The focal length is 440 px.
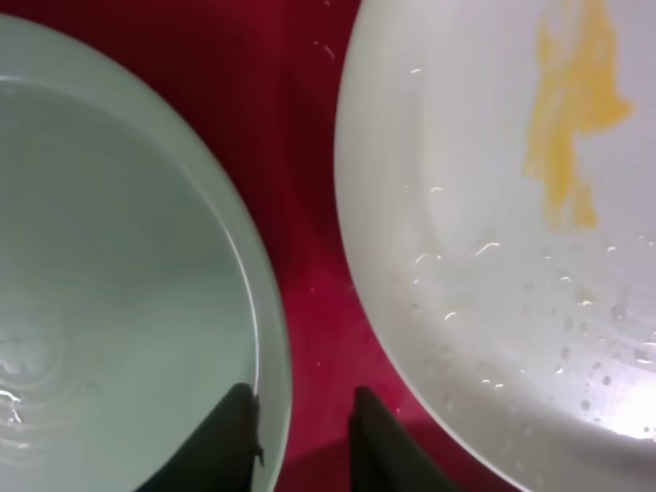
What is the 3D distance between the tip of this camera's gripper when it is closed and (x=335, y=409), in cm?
4.5

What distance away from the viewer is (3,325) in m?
0.137

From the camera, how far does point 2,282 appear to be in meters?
0.135

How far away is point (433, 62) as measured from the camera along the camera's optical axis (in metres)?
0.109

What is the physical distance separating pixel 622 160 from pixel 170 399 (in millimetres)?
143

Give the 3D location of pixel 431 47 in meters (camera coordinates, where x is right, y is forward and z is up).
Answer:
(0.024, 0.107, 0.047)

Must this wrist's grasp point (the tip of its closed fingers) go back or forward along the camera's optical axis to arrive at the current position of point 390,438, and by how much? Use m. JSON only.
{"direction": "back", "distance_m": 0.025}

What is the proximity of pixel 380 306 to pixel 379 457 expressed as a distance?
5.3 cm

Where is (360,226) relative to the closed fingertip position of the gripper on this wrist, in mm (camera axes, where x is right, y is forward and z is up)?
(14, 16, 39)

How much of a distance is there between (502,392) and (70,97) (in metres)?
0.148

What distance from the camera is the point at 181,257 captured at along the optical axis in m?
0.129

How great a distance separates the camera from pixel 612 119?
0.365 feet

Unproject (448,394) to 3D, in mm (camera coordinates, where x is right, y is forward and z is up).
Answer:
(32, 119, -39)

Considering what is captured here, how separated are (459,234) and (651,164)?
48mm

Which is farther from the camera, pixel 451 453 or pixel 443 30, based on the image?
pixel 451 453

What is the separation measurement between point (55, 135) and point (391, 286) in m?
0.107

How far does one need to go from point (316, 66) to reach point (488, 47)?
44 mm

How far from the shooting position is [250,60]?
124 millimetres

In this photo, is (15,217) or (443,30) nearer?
(443,30)

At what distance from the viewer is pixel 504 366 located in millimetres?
126

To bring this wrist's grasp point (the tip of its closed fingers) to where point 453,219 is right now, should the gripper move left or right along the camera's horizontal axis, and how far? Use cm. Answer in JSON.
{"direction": "right", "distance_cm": 3.9}

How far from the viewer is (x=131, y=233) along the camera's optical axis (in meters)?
0.129

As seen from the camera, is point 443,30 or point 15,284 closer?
point 443,30

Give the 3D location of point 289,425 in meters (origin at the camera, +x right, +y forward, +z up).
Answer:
(-0.012, 0.134, -0.054)

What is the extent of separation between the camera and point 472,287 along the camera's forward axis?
0.404 feet
